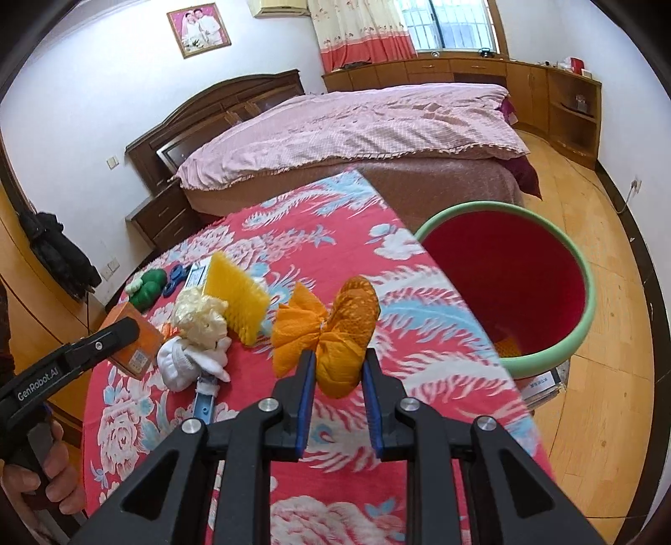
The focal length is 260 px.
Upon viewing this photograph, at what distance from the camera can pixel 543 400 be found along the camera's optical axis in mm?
318

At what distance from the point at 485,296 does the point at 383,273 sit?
26.5 cm

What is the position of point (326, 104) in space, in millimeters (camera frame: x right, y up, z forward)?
(-79, 1447, 1614)

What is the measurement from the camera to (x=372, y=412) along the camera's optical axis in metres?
0.08

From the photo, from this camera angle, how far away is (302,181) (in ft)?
2.93

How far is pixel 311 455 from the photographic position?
15.3cm

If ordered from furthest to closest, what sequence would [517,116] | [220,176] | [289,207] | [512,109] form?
[517,116], [512,109], [220,176], [289,207]

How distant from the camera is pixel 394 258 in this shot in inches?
10.08

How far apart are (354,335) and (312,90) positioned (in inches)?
138.63

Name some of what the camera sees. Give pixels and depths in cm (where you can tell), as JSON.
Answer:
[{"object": "orange wrapper", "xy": [335, 327], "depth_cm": 12.2}, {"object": "crumpled cream bag", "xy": [199, 315], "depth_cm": 19.6}, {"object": "red floral tabletop", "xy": [419, 293], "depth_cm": 21.8}, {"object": "green-rimmed red bin", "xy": [587, 302]}, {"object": "bed", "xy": [357, 125], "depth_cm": 84.1}]

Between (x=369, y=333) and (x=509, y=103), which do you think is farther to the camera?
(x=509, y=103)

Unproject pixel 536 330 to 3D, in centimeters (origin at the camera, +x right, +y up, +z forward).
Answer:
(34.9, -6.9, 34.6)

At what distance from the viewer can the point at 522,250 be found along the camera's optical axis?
300 millimetres

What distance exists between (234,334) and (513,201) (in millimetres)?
725

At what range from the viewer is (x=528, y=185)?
53.8 cm

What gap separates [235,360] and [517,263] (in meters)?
0.40

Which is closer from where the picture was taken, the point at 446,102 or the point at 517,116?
the point at 446,102

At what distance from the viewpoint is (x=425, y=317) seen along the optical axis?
0.20 m
